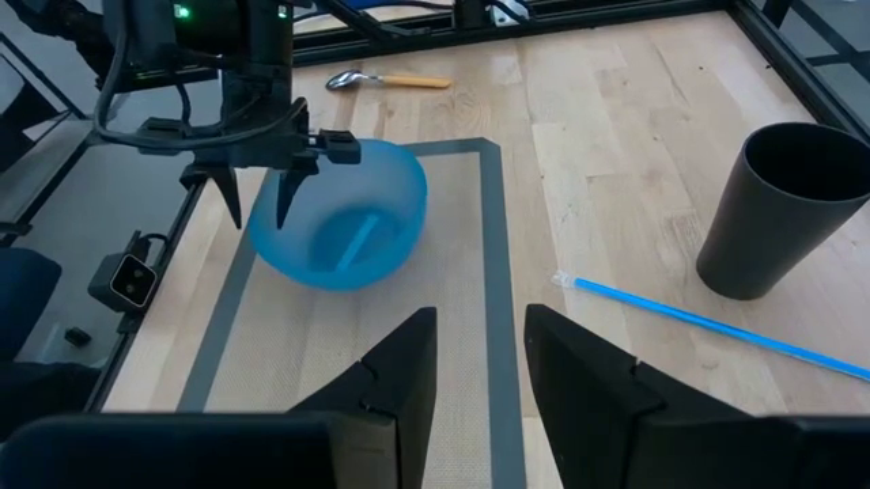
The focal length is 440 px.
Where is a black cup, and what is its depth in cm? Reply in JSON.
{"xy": [798, 181], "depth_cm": 32.2}
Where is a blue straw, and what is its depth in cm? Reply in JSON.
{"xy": [615, 294], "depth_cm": 38.2}
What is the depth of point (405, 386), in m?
0.064
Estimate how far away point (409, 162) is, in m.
0.440
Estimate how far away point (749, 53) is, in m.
0.562
